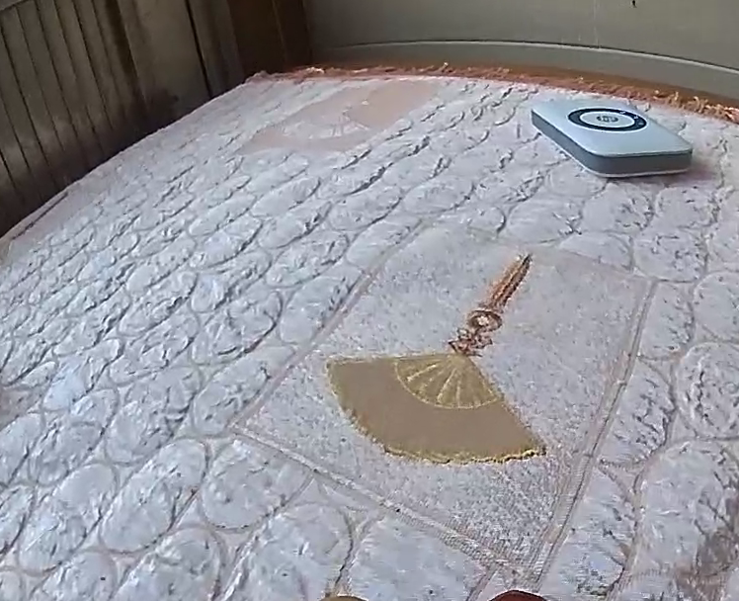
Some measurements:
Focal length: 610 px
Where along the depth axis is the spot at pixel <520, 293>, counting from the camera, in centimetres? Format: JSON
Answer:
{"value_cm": 21.4}
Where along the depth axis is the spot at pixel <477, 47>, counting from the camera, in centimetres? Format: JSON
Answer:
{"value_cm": 65.8}
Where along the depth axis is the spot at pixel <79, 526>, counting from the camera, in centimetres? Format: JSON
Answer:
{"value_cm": 16.6}
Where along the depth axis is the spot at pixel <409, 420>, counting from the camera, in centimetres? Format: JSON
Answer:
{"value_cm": 17.2}
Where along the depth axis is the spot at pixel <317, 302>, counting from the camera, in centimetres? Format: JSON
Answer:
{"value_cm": 23.2}
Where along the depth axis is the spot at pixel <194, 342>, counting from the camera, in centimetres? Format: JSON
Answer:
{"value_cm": 22.9}
